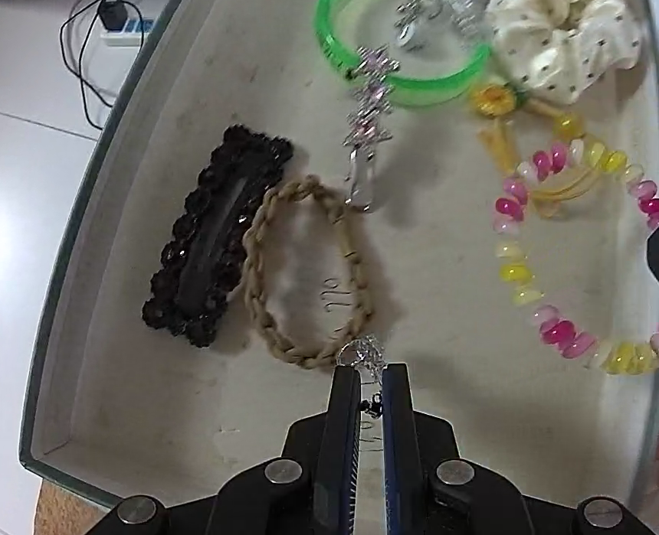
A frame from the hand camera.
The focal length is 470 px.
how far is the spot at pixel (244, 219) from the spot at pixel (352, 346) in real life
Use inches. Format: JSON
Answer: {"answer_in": 2.2}
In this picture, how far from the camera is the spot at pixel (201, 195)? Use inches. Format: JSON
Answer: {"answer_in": 6.3}
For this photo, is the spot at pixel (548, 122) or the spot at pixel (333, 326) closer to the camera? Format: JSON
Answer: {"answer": "spot at pixel (333, 326)"}
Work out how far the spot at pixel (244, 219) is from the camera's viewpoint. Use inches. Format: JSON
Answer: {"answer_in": 6.3}
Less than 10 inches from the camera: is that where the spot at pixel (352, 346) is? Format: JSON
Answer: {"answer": true}
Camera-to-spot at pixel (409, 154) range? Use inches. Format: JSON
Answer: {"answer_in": 7.0}
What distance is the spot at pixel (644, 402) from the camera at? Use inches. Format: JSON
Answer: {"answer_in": 5.6}
